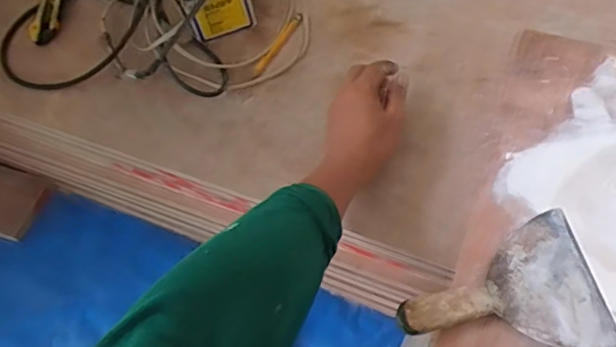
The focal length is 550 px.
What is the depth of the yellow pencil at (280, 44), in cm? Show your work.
Edges: (300, 13), (253, 76)
Actual size parallel to the image plane ≈ 10.2 cm
Size in the image = √((300 − 253)² + (76 − 13)²) = 79 px
Depth = focal length × actual size ÷ size in the image = 550 × 10.2 ÷ 79 = 71.0 cm
